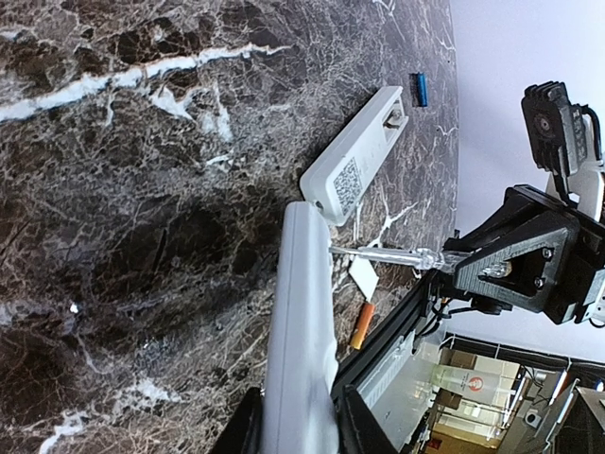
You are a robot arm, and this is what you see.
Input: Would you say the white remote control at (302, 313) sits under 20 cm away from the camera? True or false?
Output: True
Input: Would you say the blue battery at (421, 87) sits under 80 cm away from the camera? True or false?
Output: True
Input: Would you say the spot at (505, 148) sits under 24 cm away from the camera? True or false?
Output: False
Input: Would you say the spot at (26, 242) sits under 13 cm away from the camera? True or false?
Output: True
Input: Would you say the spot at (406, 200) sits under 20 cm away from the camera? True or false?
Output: False
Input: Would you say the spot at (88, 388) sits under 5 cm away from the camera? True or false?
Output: False
